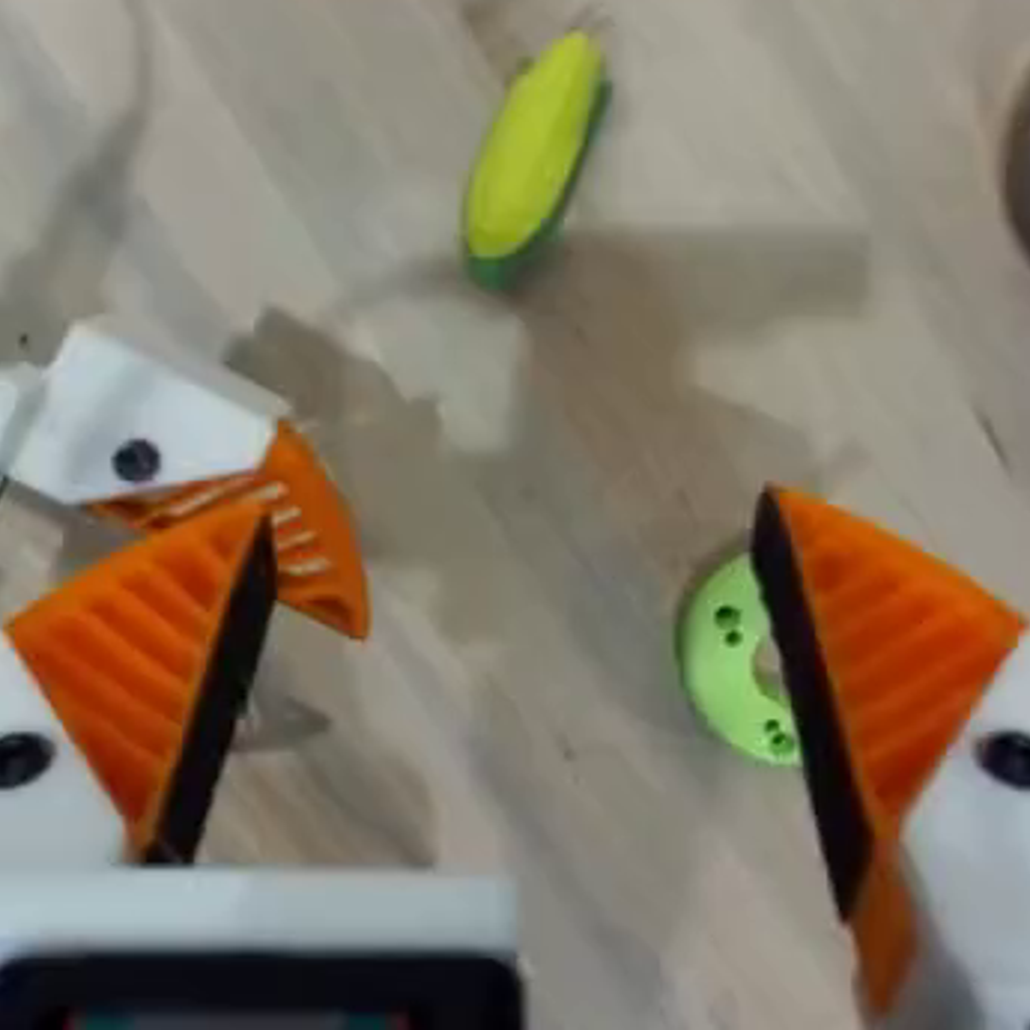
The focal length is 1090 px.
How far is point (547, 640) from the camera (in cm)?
44.7
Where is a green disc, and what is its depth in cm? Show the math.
Pixel: (723, 637)
Opposite edges: (708, 579), (752, 756)
Span in pixels = √((752 - 708)² + (756 - 579)²) = 182 px
Physical span ≈ 7.3 cm
Depth = focal length · physical span / span in pixels = 1090 · 7.3 / 182 = 43.7 cm
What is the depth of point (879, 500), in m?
0.434
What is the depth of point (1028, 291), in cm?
41.9
